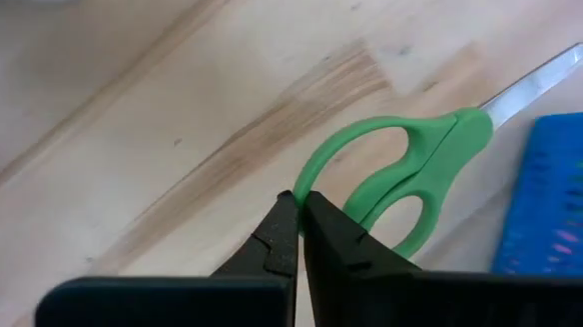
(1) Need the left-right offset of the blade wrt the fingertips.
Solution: Looks like 13.1 centimeters right.
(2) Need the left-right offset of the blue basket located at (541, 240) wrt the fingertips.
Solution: Looks like 13.7 centimeters right.
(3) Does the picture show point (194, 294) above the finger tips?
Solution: No.
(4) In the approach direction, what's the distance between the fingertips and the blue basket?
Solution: 4.8 centimeters more.
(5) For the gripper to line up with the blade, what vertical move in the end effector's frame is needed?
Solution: Estimate: 2.4 centimeters up.
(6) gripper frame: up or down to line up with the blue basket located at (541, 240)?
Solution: Move down.
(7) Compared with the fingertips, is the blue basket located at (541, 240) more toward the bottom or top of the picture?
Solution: The blue basket located at (541, 240) is nearer the bottom of the picture than the fingertips.
